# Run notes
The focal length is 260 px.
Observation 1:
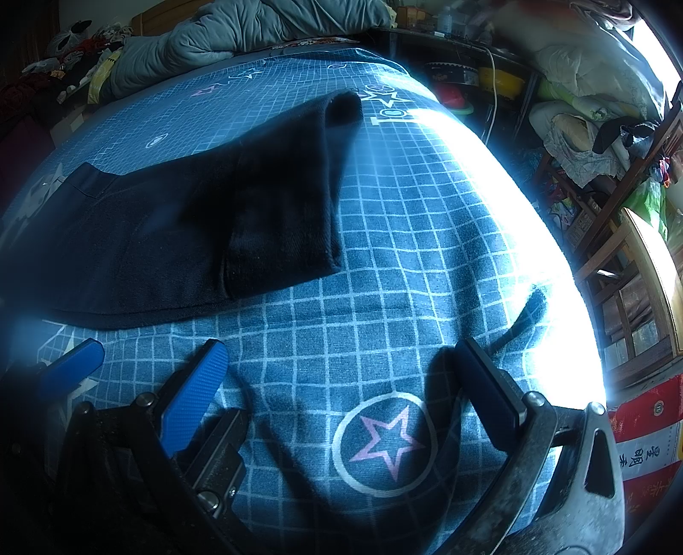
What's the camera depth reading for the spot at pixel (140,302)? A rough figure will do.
4 inches
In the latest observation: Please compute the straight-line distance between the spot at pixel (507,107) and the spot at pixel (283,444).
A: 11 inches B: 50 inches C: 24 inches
B
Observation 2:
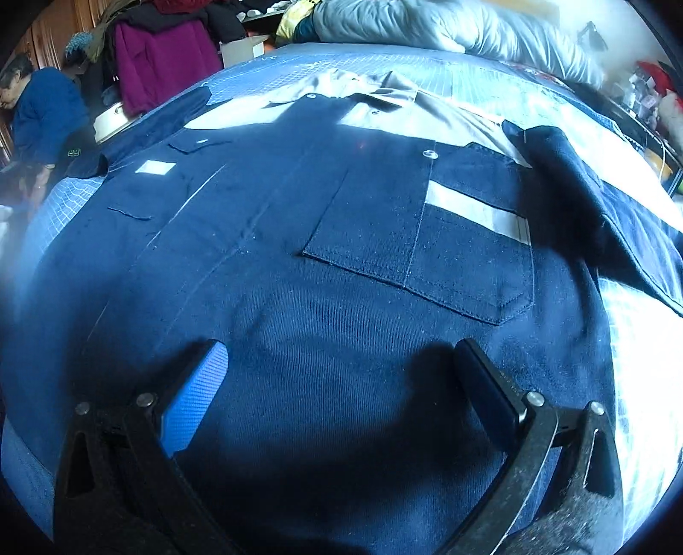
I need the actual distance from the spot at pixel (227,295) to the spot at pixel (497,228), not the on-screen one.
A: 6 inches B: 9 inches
A
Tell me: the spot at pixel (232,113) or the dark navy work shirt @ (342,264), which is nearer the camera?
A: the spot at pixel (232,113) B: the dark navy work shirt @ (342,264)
B
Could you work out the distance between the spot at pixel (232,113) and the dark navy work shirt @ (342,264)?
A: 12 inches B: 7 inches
A
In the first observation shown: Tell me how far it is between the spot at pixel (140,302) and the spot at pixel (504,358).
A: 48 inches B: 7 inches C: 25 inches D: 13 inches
B
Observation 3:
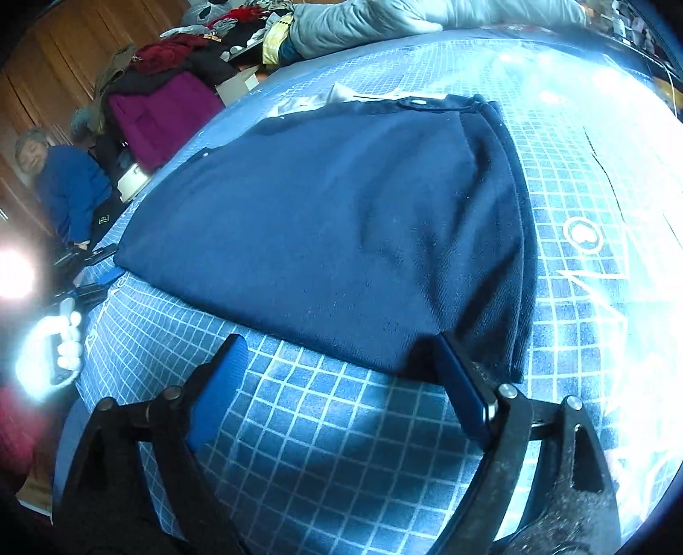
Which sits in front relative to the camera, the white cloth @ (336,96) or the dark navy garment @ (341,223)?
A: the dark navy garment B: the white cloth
A
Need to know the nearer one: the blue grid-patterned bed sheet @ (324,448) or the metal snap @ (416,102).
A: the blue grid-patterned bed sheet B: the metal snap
A
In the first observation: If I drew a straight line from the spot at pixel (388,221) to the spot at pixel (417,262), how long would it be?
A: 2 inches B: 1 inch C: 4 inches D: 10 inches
B
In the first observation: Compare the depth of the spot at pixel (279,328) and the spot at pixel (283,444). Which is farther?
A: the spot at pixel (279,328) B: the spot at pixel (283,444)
A
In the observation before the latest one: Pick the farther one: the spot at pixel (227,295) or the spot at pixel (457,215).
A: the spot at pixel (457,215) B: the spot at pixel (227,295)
A
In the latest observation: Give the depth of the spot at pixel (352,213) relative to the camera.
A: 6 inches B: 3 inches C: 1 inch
A
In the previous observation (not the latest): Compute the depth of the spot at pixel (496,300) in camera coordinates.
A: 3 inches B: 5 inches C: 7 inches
B
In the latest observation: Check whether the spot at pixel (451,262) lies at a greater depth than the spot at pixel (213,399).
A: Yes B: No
A
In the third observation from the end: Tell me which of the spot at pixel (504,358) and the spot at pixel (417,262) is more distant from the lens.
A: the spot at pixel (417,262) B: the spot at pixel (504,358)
A
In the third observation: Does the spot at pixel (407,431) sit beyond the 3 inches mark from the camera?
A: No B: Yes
B
